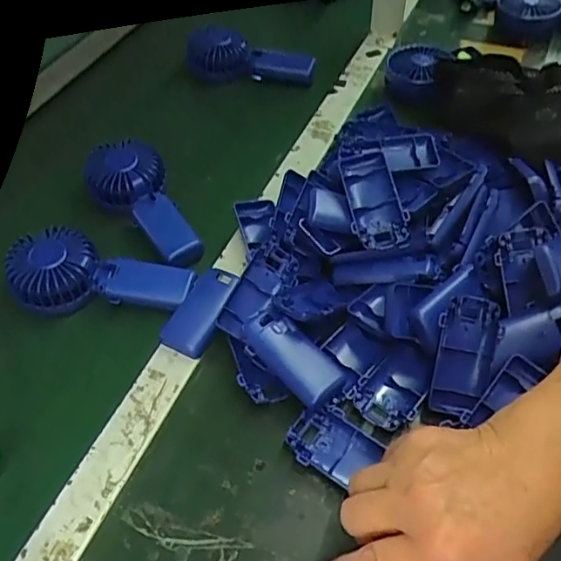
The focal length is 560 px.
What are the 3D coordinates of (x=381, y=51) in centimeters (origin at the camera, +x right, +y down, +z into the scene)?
(12.2, -27.7, 68.0)

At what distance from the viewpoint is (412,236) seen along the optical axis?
0.495 meters

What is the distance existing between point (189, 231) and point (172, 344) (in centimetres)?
12.6

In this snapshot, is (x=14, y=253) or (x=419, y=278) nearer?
(x=419, y=278)

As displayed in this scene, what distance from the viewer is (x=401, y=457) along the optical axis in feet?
1.068

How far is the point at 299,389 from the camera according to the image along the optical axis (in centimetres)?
43.7

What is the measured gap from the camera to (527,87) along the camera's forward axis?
55.7cm

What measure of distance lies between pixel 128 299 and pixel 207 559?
0.779 ft

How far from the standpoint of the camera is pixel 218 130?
725 mm

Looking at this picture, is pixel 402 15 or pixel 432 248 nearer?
pixel 432 248

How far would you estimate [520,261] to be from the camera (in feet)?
1.546

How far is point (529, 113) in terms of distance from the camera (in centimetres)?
62.0

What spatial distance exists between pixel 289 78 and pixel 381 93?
0.125 metres

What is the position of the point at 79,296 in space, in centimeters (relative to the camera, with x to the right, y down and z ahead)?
(-18.7, 1.5, 52.2)

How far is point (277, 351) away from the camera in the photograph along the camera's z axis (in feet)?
1.459

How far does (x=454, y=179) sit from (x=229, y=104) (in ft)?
1.082

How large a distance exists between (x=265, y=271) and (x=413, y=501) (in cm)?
25.1

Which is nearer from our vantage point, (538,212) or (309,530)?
(309,530)

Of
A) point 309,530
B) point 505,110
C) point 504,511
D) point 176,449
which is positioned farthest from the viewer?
point 505,110

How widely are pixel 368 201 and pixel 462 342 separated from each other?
0.472ft

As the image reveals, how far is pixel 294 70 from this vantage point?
27.27 inches

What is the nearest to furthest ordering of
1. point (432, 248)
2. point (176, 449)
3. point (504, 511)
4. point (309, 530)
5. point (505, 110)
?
point (504, 511)
point (309, 530)
point (176, 449)
point (432, 248)
point (505, 110)

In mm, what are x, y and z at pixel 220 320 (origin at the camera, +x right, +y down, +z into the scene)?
(-51, 34, 475)
